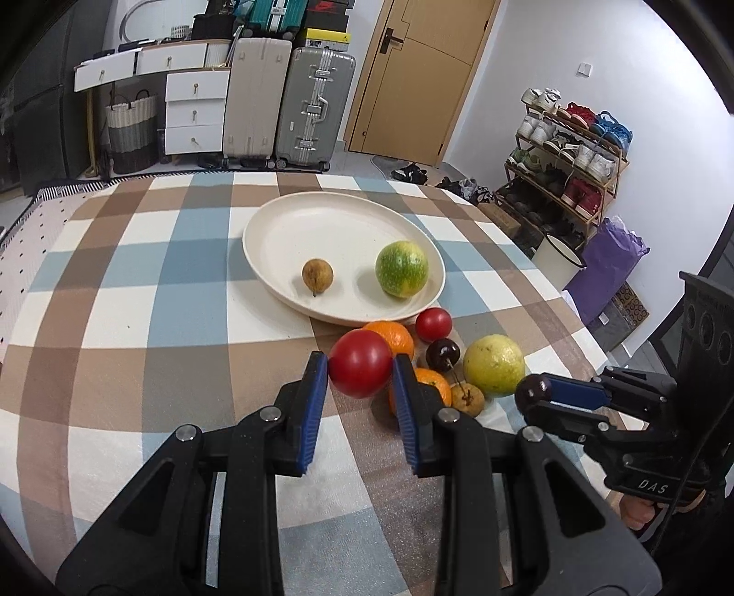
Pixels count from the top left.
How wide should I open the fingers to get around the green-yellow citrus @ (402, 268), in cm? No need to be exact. 5
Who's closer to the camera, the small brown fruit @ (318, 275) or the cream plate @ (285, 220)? small brown fruit
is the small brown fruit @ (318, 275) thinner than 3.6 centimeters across Yes
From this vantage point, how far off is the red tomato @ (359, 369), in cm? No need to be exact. 12
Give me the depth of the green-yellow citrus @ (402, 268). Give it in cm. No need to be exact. 23
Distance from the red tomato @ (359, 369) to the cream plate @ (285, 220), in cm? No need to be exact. 23
